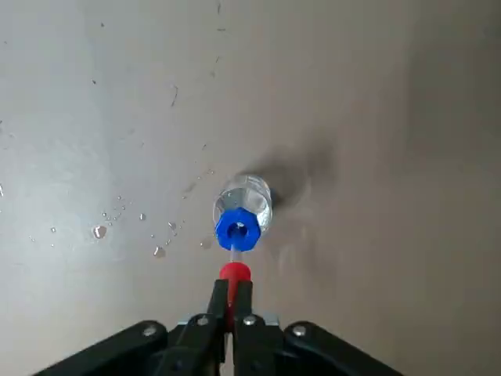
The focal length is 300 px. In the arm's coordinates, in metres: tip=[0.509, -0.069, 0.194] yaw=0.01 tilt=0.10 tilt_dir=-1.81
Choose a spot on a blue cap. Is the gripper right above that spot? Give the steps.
Blue cap: pixel (237, 227)
Where the gripper would land: (243, 234)
Gap right in the image ≈ -0.005 m
Gap up in the image ≈ 0.004 m
Image right, in the arm's axes = (cos(yaw), sin(yaw)) = (cos(0.01), sin(0.01)) = (1.000, 0.010)
Image up, in the arm's axes = (-sin(yaw), cos(yaw)) = (-0.010, 1.000)
Move = gap right × image right + gap up × image up = -0.005 × (1.000, 0.010) + 0.004 × (-0.010, 1.000) = (-0.005, 0.004) m
New position = tip + move = (0.509, -0.069) + (-0.005, 0.004) = (0.504, -0.065) m
Length of the move = √((-0.005)² + 0.004²) = 0.006 m
Lined up (within 0.02 m)? 0.006 < 0.02, so yes
